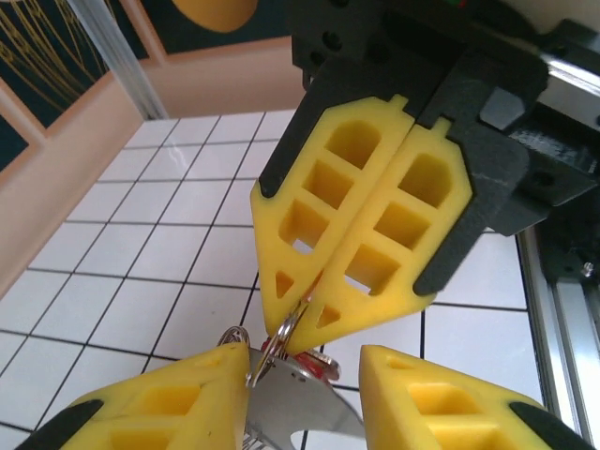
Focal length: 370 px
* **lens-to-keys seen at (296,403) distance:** 10.1 cm
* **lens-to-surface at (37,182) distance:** 63.5 cm
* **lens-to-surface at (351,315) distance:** 8.7 cm
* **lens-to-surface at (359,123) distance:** 8.9 cm
